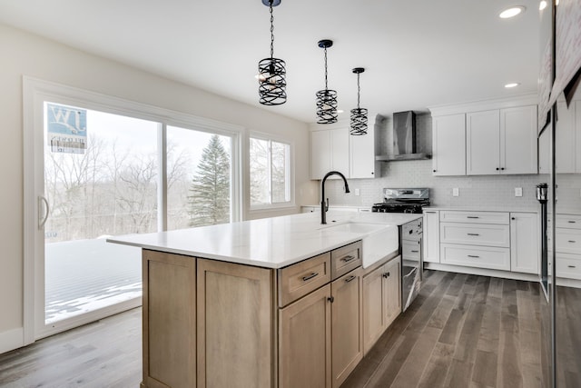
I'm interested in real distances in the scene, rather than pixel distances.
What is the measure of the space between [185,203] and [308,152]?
9.75 ft

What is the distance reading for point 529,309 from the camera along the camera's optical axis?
321 cm

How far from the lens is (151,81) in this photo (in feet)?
11.5

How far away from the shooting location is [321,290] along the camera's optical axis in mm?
1666

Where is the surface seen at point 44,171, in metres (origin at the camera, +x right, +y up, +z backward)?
(-2.04, 0.19, -2.75)

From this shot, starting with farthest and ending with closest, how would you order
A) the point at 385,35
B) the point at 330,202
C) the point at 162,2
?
1. the point at 330,202
2. the point at 385,35
3. the point at 162,2

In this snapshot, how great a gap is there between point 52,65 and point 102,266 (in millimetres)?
1820

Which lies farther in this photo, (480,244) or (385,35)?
(480,244)

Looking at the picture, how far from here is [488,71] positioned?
138 inches

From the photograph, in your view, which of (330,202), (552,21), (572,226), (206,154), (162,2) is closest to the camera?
(572,226)

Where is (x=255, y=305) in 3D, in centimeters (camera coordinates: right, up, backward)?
(-15, -49, -144)

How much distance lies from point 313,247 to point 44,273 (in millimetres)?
2435

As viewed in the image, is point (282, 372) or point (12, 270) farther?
point (12, 270)

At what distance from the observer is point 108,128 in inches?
126

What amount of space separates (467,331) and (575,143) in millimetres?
2539

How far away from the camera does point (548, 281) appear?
124 cm

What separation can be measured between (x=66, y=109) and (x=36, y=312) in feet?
5.57

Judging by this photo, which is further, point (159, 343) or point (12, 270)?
point (12, 270)

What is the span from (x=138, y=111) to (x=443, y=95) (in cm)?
377

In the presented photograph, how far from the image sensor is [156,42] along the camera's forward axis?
277cm

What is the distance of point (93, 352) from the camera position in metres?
2.44

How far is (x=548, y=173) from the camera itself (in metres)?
1.17

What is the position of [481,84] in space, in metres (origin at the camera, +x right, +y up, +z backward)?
(2.29, 1.30, -3.96)
